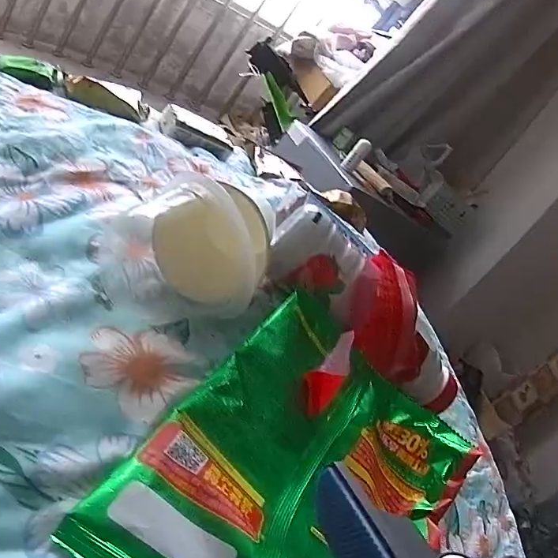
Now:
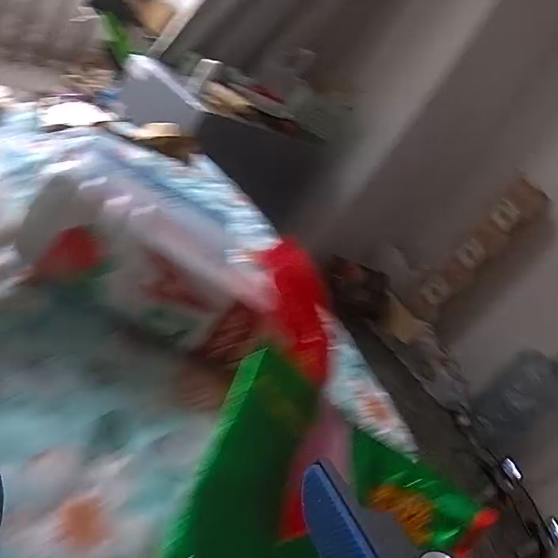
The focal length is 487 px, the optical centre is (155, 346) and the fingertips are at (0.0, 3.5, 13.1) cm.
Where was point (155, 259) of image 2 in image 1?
[377, 293]
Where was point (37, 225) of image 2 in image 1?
[294, 246]
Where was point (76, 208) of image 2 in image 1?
[330, 242]
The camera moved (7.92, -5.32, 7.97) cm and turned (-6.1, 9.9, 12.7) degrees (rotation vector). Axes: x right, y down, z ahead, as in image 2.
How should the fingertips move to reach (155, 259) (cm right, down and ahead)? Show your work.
Same point in image 1: (377, 293)
Lens distortion: too large to triangulate
Depth by eye: about 24.8 cm
Right of the camera = (x - centre x) * depth / focal length = (155 - 155) * 24.8 / 487 = 0.0 cm
Down from the camera = (y - centre y) * depth / focal length = (259 - 346) * 24.8 / 487 = -4.4 cm
From the fingertips = (right, down, depth) - fingertips = (0.0, -4.4, 24.8) - (0.0, 3.5, 13.1) = (0.0, -7.9, 11.7) cm
If I closed now, would that point be between the fingertips? no
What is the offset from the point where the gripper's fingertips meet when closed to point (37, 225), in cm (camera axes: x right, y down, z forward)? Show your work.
Same point in image 1: (294, 246)
Lens distortion: too large to triangulate
Depth by eye: about 23.5 cm
Right of the camera: about -5.9 cm
Down from the camera: about -6.1 cm
From the fingertips = (right, down, depth) - fingertips = (-5.9, -6.1, 23.5) - (0.0, 3.5, 13.1) = (-5.9, -9.6, 10.4) cm
If I closed now, would that point be between the fingertips? no
